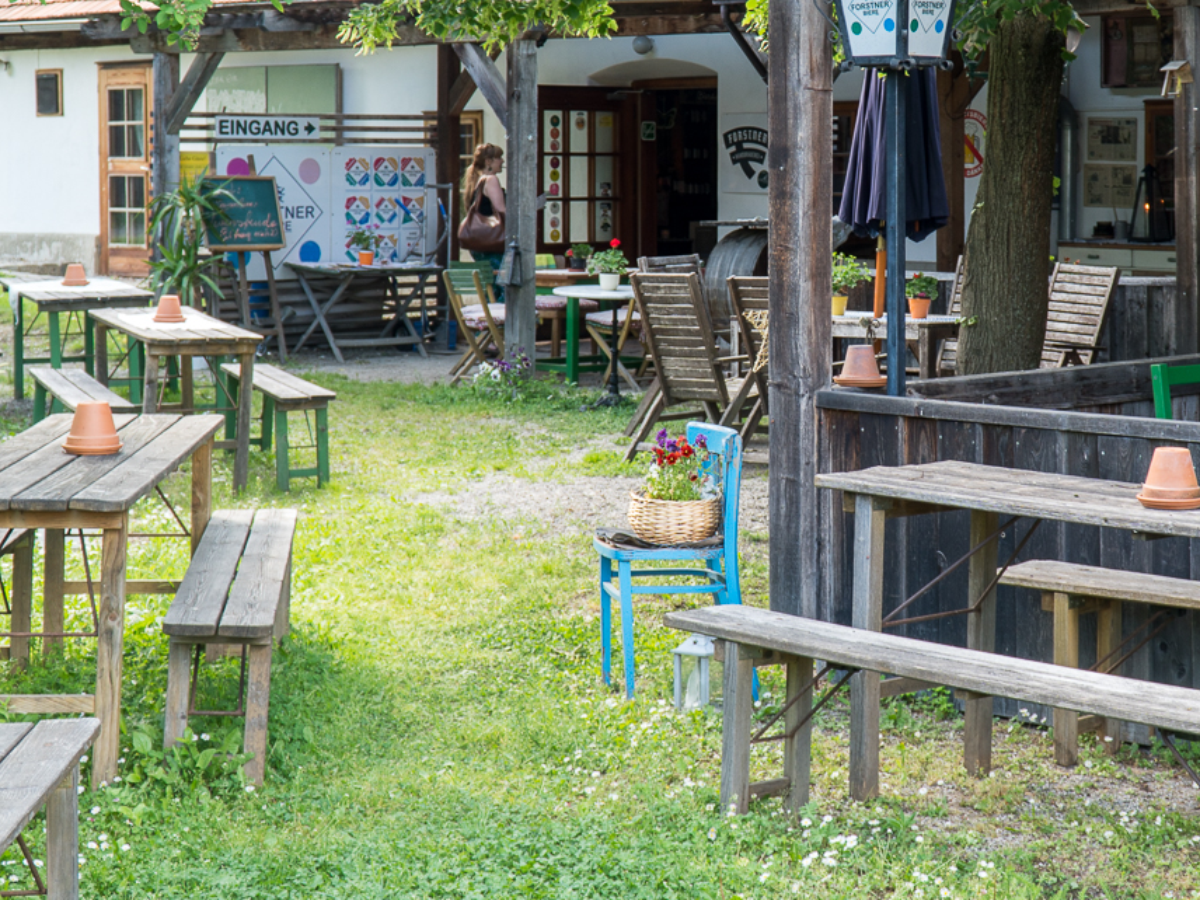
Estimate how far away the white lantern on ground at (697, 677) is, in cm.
523.8
